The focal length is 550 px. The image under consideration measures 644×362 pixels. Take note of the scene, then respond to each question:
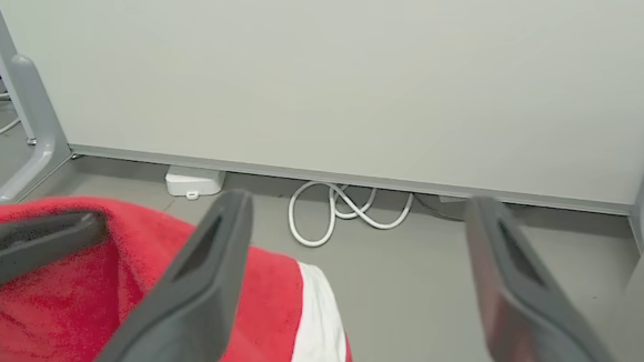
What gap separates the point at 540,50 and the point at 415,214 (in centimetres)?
33.2

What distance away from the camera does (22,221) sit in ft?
0.472

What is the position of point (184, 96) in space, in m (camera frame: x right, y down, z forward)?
(-0.205, -0.127, 0.831)

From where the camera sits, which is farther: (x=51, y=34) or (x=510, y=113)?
(x=51, y=34)

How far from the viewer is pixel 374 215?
87.0 cm

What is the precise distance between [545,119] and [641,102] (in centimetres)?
11.4

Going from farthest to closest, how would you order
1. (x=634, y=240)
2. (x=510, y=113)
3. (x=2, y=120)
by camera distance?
(x=2, y=120)
(x=634, y=240)
(x=510, y=113)

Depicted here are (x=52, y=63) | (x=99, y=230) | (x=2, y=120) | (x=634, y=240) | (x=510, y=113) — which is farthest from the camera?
(x=2, y=120)

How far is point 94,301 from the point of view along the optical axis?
15.3cm

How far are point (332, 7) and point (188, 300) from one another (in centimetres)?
64.2

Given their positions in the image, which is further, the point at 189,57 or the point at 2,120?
the point at 2,120

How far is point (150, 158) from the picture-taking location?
3.051 feet

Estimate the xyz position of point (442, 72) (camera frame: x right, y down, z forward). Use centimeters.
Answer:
(15.3, -13.9, 68.7)

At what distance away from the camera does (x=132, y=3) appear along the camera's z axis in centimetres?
75.7

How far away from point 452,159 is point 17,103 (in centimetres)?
70.5

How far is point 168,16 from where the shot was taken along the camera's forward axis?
29.71 inches

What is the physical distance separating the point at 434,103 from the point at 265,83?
23.8 centimetres

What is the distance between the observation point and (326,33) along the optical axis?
70.3cm

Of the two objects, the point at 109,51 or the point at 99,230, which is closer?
the point at 99,230

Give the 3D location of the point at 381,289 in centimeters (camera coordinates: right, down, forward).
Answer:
(8.2, 15.0, 75.2)

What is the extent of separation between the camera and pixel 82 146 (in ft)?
3.150

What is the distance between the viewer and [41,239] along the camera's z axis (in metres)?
0.143

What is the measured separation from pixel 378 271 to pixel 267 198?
24.6cm
